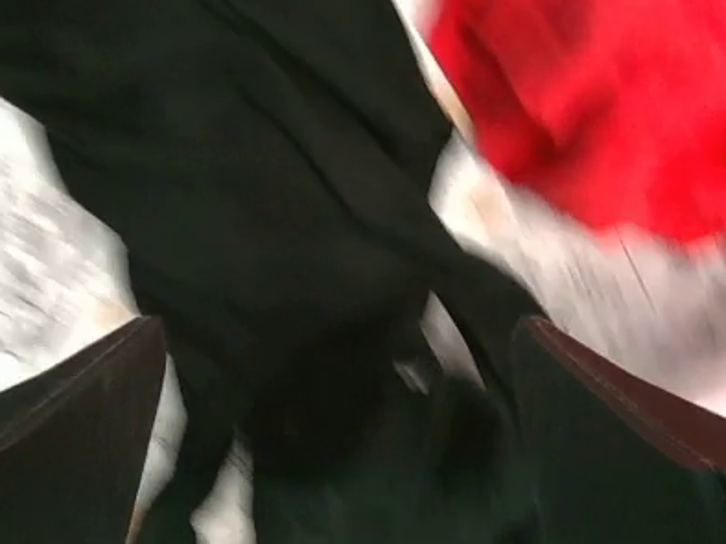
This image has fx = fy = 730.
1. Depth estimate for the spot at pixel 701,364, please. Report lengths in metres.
Looks like 0.361m.
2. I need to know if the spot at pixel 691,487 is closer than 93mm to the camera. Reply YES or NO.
YES
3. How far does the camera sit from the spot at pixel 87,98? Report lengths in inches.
That's 9.4in.
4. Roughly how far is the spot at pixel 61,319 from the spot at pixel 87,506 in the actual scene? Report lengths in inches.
They're about 8.3in apart.
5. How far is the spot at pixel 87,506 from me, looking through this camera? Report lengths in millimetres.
I'd say 105mm.
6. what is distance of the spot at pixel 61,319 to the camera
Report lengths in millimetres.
Around 298mm.
